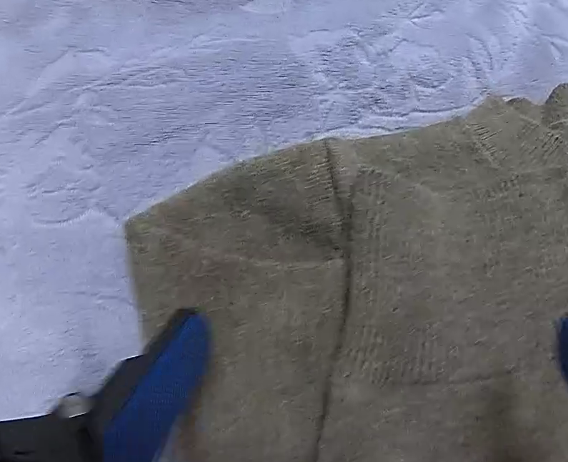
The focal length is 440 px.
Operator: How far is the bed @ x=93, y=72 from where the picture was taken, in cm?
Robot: 18.0 centimeters from the camera.
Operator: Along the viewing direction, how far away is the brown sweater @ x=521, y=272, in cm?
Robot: The brown sweater @ x=521, y=272 sits about 16.1 centimeters away.
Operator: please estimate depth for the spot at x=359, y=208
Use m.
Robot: About 0.168 meters.
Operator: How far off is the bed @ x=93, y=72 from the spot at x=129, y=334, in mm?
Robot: I'd say 114 millimeters.
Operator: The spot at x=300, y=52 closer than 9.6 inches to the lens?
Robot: Yes
